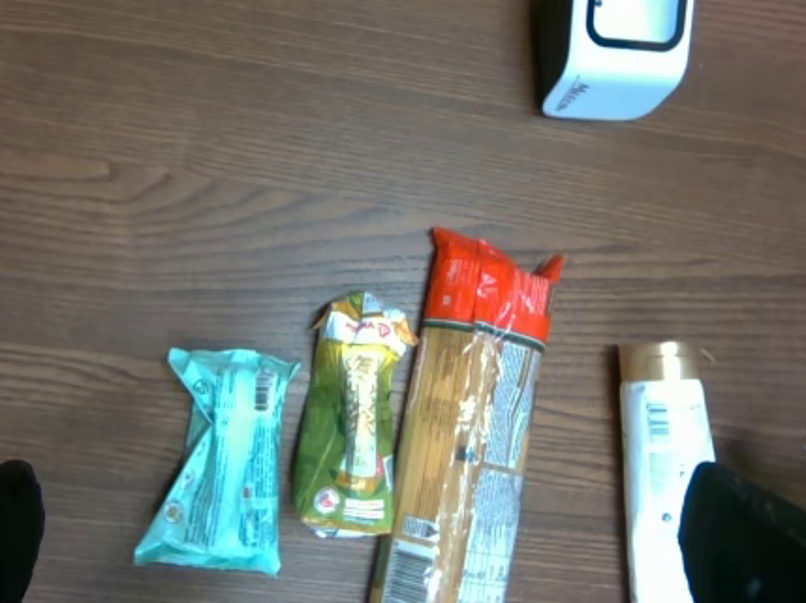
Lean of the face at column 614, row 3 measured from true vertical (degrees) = 71°
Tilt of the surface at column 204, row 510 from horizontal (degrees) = 3°
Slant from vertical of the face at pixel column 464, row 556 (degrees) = 89°
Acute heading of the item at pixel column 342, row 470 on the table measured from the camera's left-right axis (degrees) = 83°
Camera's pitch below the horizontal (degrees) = 73°
